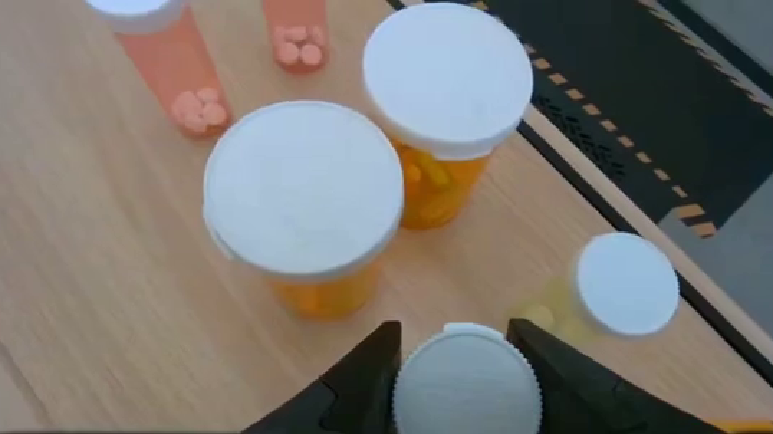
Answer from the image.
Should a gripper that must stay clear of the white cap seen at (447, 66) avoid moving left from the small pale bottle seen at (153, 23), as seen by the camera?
no

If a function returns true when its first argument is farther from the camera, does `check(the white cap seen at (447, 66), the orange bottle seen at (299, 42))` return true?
no

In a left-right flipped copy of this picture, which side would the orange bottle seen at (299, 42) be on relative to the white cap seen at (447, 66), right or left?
right

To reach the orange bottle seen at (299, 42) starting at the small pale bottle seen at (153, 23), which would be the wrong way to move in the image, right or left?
left

